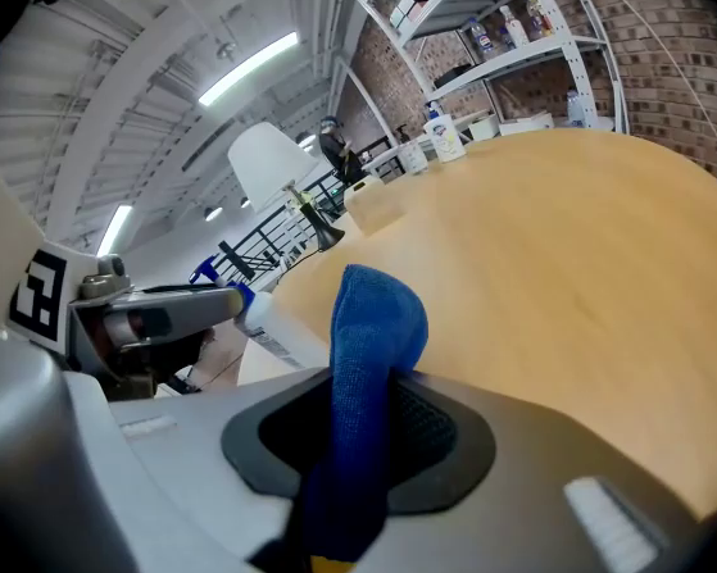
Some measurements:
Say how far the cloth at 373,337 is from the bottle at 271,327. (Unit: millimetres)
~89 mm
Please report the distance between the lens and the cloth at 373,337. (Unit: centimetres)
~9.2 cm
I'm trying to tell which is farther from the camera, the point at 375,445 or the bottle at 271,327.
the bottle at 271,327
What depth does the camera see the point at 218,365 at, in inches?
~93.7 in
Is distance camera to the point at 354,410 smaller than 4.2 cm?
no
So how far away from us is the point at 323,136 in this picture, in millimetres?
~1965 mm
